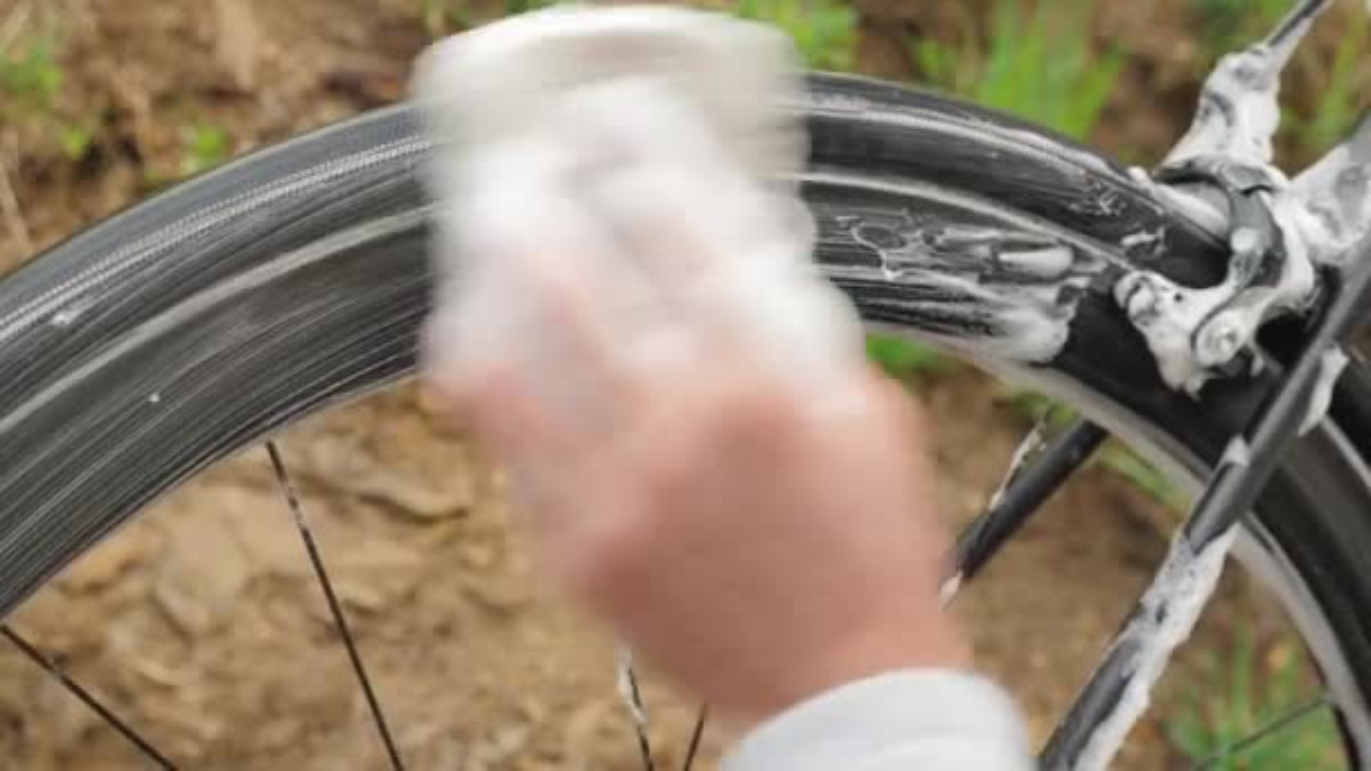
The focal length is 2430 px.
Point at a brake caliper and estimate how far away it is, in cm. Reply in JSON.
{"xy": [1243, 287], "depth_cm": 69.4}
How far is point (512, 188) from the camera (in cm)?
46.4
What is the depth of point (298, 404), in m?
0.63
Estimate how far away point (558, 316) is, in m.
0.45
